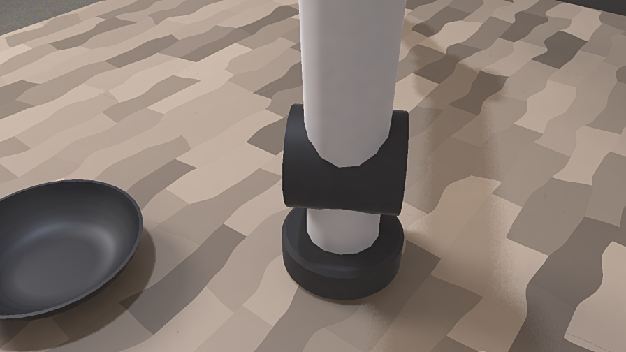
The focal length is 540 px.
What's the depth of the bowl near <63, 245> in this frame, in meters?
0.491
From this vantage point, how far off is the surface at <453, 170>, in meters?
0.584
In this picture, how far from the camera is the surface at <58, 211>, in meters?
0.511
Is the surface at <284, 347> at a shallower depth than the surface at <409, 140>? Reply YES or NO.
YES
Distance of the surface at <284, 347> relative to the bowl near <63, 245>, in meters?
0.231
What's the depth to the surface at <52, 218>, in meters?
0.508
